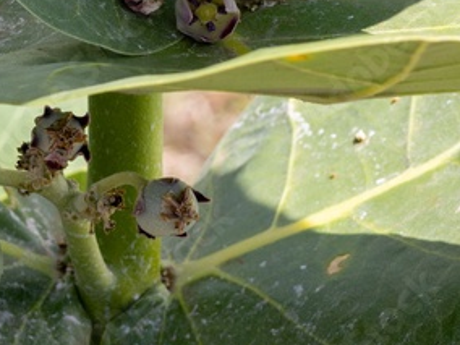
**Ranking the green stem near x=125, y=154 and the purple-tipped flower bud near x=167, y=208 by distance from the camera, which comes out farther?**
Of the green stem near x=125, y=154 and the purple-tipped flower bud near x=167, y=208, the one farther from the camera is the green stem.

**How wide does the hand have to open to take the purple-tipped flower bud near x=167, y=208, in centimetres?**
The purple-tipped flower bud near x=167, y=208 is roughly 1.9 centimetres across.

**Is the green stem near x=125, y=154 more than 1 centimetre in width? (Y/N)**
Y

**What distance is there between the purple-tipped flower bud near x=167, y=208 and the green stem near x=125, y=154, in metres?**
Measured in 3D, the distance from the purple-tipped flower bud near x=167, y=208 to the green stem near x=125, y=154 is 0.065 metres.

